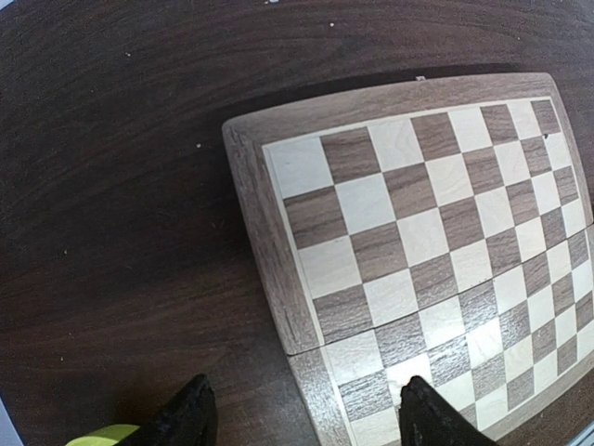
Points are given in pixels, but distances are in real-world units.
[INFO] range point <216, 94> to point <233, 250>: 11.2 cm
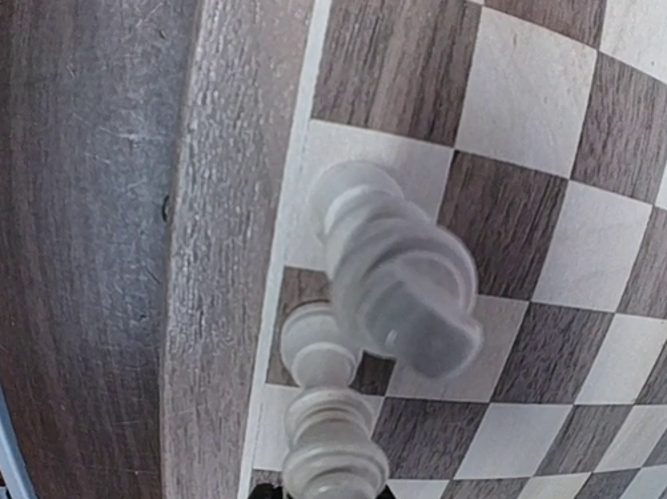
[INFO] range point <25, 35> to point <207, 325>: 9.1 cm
